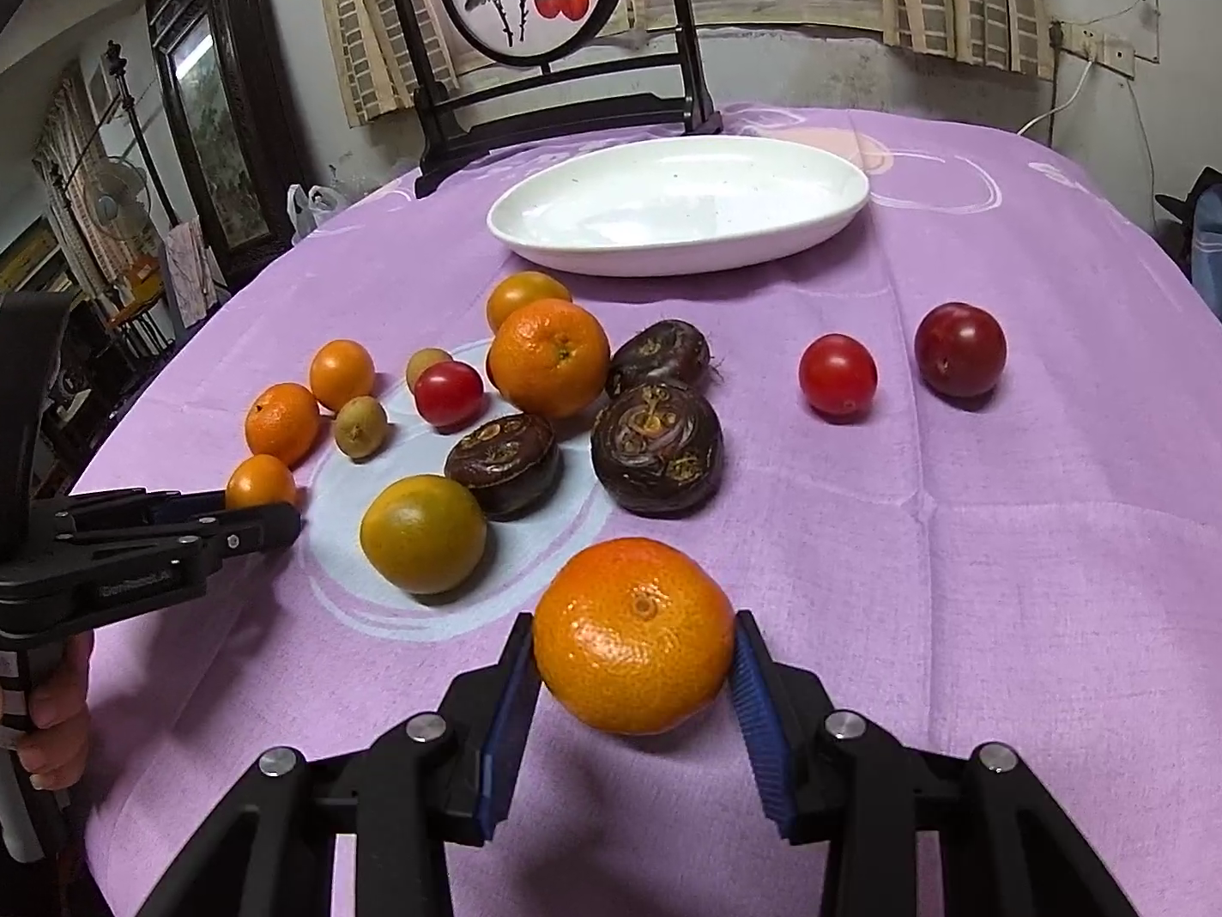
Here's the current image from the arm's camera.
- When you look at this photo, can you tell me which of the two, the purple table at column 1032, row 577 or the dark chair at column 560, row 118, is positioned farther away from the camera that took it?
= dark chair
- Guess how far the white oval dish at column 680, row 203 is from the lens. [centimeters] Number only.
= 34
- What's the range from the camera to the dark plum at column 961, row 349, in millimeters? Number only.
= 167
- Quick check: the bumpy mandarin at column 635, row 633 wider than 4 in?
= nope
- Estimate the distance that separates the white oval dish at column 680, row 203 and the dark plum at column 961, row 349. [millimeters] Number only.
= 253
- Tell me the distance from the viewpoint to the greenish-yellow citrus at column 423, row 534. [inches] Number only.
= 6
